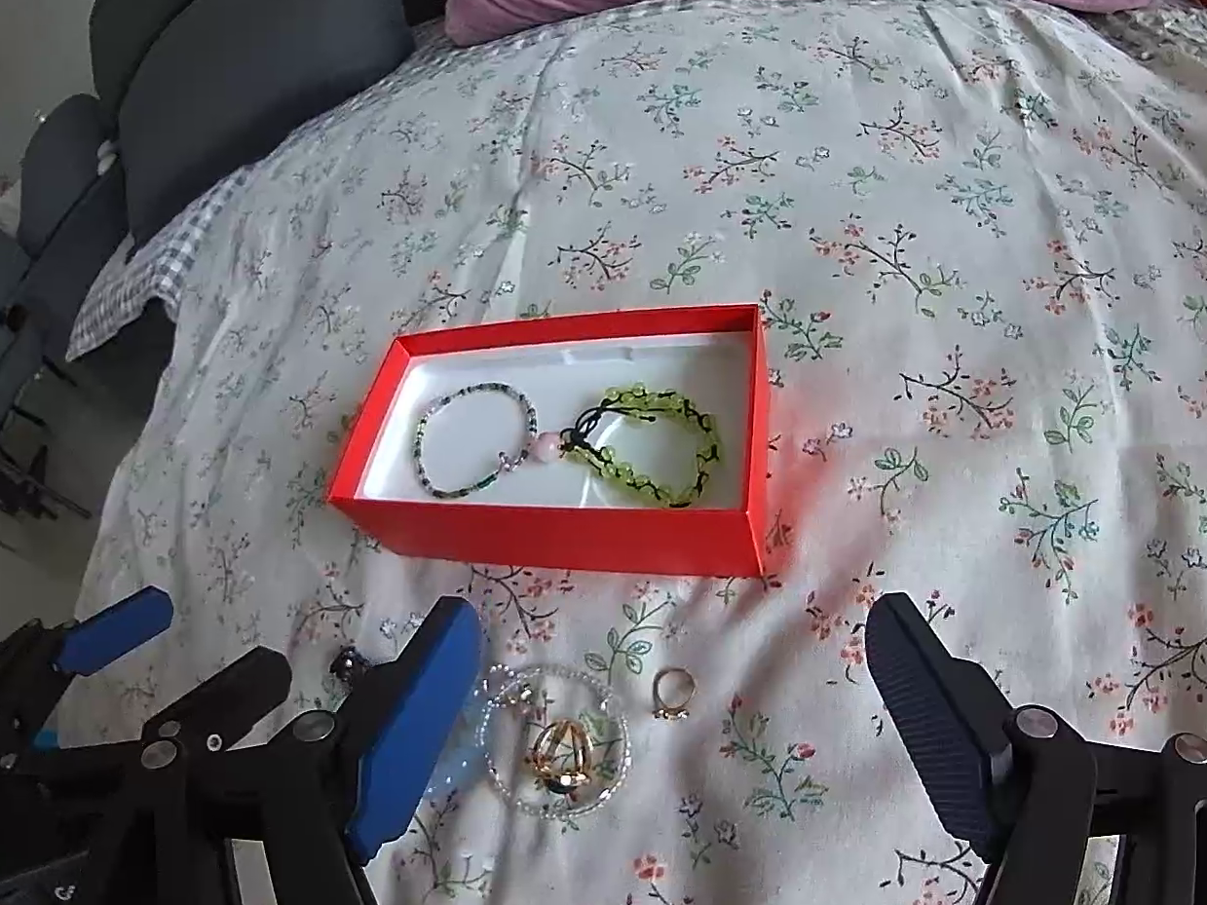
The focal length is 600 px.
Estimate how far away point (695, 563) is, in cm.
22.6
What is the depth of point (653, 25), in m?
0.428
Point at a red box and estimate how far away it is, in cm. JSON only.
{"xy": [615, 540], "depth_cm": 21.4}
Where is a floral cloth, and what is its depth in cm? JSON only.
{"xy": [1108, 372], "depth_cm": 23.1}
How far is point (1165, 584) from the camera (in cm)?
17.7
